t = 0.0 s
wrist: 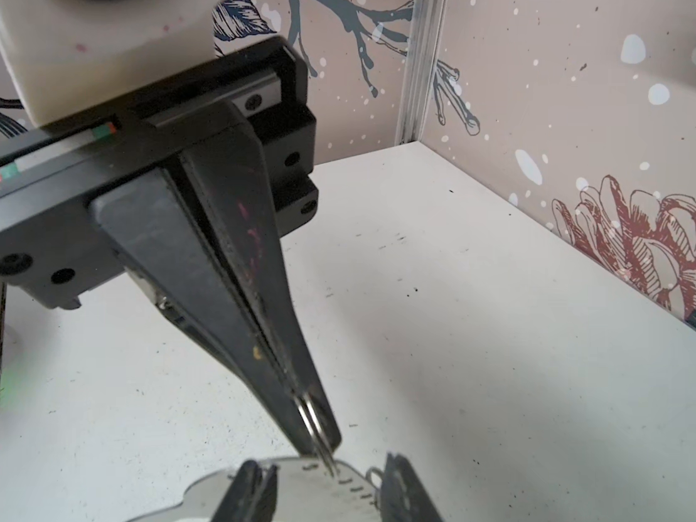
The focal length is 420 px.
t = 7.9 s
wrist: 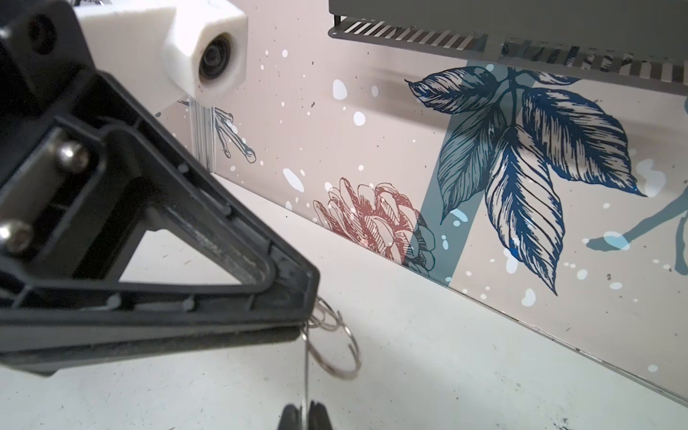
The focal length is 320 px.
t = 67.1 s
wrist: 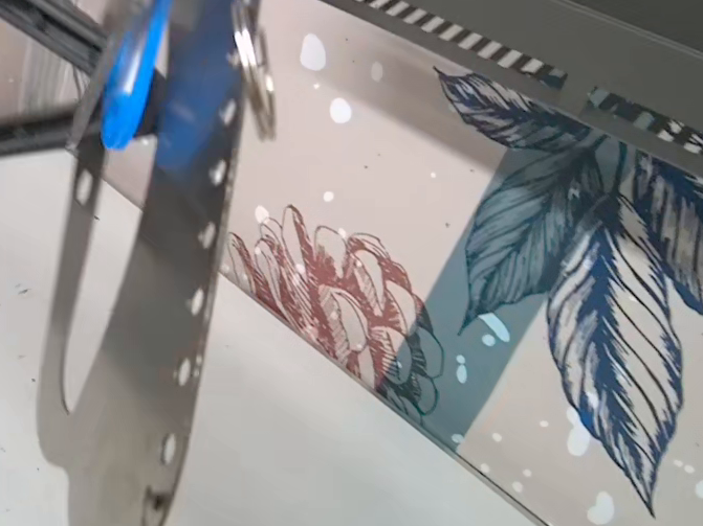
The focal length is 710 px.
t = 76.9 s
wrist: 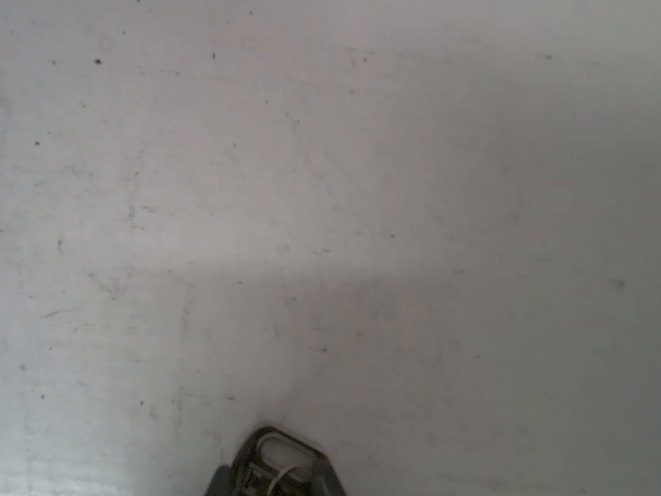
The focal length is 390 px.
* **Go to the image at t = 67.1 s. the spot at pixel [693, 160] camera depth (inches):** 18.2
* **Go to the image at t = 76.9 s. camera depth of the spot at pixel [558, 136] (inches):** 4.8
